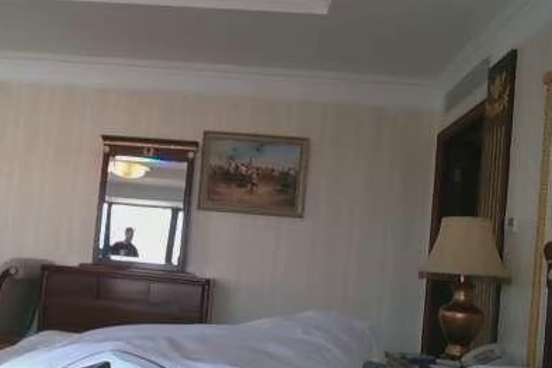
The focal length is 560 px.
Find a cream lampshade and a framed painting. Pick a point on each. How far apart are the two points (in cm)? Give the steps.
Cream lampshade: pixel (465, 252), depth ≈ 270.0 cm
Framed painting: pixel (253, 174), depth ≈ 419.5 cm
Offset in the image plane ≈ 107.4 cm
Depth offset = 419.5 - 270.0 = 149.5 cm
Distance = √(offset in the image plane² + depth offset²) = √(107.4² + 149.5²) = 184.1 cm
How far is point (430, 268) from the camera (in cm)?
280.3
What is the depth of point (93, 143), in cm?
430.3
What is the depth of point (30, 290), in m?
3.908
